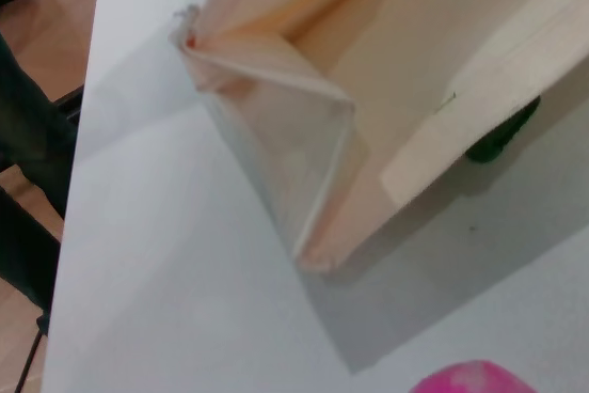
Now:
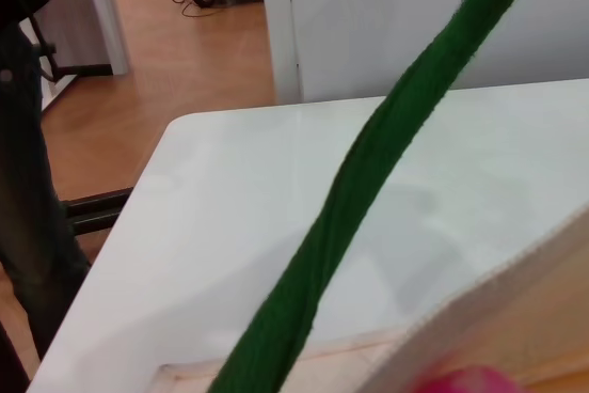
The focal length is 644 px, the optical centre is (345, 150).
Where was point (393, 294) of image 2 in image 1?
out of view
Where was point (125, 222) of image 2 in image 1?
[98, 3]
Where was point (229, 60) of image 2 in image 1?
out of view
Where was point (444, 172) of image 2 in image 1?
out of view
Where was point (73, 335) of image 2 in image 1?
[92, 76]
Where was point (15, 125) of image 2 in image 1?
out of view
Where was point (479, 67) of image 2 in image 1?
out of view
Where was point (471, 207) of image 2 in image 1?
out of view
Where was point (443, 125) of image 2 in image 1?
out of view
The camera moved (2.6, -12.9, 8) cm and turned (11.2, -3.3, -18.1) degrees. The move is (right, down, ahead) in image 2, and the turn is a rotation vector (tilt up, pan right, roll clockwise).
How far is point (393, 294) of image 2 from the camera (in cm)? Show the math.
Match in image 1: out of view, so can't triangulate
Depth by eye: about 42.0 cm
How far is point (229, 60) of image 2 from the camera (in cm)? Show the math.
Match in image 1: out of view, so can't triangulate
Depth by eye: about 252.3 cm
